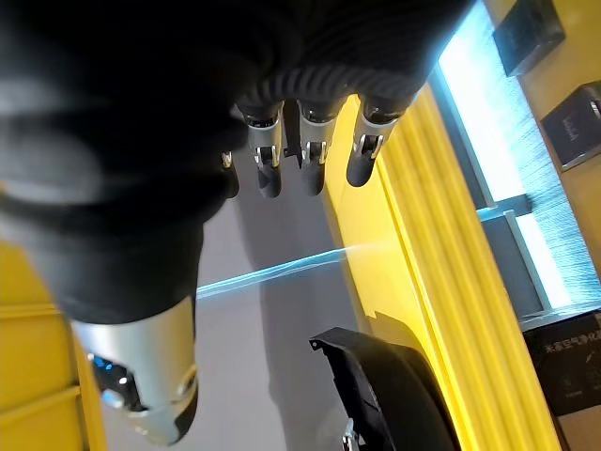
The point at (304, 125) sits 14.0 centimetres from the camera.
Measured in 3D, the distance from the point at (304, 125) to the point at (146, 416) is 13.4 centimetres.
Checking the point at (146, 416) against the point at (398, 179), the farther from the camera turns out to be the point at (398, 179).
